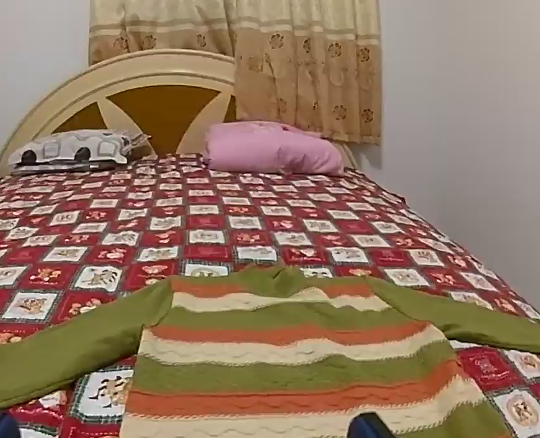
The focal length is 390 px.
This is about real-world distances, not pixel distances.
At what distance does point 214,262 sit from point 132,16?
1.410 meters

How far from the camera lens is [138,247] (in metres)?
0.664

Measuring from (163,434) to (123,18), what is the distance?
173.4 cm

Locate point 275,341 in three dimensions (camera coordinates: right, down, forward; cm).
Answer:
(0.8, 13.0, 41.0)

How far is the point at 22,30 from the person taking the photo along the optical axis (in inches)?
57.21

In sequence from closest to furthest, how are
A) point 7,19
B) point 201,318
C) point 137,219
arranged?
point 201,318
point 137,219
point 7,19

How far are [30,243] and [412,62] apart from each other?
5.738ft

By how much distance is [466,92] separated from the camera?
1373mm

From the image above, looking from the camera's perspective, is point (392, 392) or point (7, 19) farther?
point (7, 19)

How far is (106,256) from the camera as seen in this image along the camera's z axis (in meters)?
0.613

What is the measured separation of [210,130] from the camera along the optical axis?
1.550 meters

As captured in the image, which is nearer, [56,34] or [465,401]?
[465,401]

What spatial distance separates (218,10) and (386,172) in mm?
1115

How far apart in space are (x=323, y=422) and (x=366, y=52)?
1.777 meters

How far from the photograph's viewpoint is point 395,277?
629 mm

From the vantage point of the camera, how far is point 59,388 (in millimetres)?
308

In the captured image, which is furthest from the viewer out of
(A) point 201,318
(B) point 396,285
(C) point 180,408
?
(B) point 396,285

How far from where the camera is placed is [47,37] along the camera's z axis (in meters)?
1.489

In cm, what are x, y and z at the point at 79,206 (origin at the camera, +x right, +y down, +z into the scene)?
(-47.3, -4.4, 90.9)

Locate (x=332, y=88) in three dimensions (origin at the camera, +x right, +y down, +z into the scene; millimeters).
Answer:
(304, -602, 1724)

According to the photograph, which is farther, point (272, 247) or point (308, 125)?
point (308, 125)

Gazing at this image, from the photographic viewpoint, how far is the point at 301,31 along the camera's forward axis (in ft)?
5.356

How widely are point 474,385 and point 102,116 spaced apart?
1.696 m
